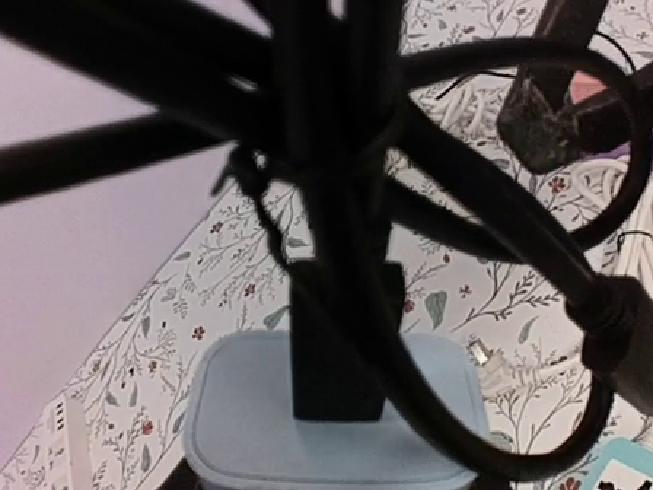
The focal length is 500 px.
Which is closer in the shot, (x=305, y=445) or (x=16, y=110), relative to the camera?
(x=305, y=445)

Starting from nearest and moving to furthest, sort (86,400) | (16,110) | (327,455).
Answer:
(327,455) → (16,110) → (86,400)

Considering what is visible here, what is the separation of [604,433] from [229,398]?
30.0 centimetres

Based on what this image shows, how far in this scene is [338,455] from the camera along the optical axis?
66 mm

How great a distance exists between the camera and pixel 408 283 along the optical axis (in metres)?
0.424

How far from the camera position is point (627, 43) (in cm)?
43.6

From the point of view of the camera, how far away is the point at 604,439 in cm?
27.4

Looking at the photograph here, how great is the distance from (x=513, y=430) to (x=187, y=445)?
30.1 centimetres

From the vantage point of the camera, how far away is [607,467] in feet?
0.790

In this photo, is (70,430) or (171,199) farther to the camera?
(171,199)

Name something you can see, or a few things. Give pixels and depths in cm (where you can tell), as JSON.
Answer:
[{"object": "bundled black cable", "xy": [322, 117]}, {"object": "black plug", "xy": [636, 343]}, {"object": "pale blue adapter block", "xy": [334, 438], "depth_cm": 6.8}]

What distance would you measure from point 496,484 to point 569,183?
37.9 centimetres

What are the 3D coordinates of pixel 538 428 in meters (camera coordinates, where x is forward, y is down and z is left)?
(0.303, 0.127, -0.142)

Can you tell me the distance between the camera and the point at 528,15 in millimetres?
542

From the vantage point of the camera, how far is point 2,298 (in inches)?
19.55

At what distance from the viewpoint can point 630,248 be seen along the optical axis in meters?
0.304

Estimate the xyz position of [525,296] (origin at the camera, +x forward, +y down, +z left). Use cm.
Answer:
(36.1, 4.2, -15.2)

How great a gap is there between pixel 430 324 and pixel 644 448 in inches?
7.67
